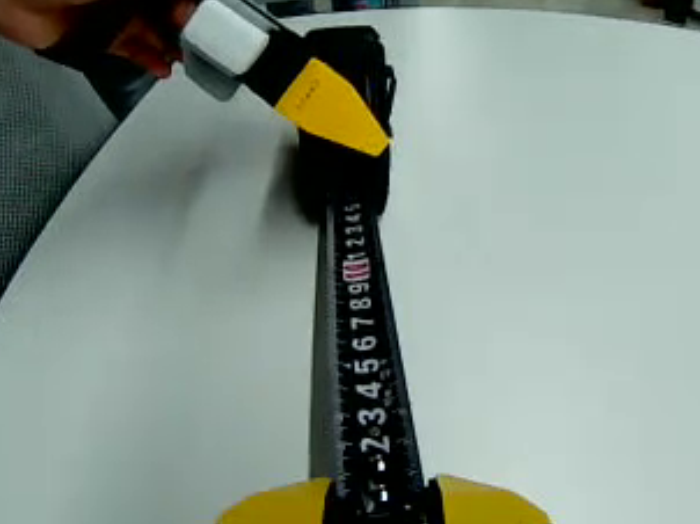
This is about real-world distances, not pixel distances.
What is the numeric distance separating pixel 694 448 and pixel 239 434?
172 mm

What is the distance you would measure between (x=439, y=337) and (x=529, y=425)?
0.173ft

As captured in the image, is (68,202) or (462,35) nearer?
(68,202)

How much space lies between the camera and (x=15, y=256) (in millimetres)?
287

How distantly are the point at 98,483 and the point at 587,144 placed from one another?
33.8 centimetres

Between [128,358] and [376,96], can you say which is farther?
[376,96]

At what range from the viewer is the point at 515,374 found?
179 millimetres

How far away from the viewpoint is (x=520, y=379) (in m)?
0.177

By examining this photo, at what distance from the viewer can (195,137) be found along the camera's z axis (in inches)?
13.56

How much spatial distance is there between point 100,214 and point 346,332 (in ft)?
0.682

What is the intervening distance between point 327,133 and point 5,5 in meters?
0.188

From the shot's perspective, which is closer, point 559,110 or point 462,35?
point 559,110

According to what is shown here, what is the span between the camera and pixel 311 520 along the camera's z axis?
0.085 meters

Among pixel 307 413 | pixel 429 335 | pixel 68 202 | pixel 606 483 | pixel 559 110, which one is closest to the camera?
pixel 606 483

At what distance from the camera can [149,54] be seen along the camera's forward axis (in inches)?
9.83

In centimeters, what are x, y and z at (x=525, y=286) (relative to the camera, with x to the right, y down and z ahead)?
(7.9, 1.1, 21.2)

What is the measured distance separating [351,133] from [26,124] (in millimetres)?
265

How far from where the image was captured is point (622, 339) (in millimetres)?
184

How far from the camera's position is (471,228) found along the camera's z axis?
9.62 inches

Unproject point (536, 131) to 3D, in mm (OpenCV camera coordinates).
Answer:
(129, -91, 315)

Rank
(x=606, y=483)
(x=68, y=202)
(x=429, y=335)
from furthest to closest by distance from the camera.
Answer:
(x=68, y=202), (x=429, y=335), (x=606, y=483)

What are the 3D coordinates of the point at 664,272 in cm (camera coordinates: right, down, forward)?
(15.6, 0.6, 20.8)

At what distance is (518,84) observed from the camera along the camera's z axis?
0.377m
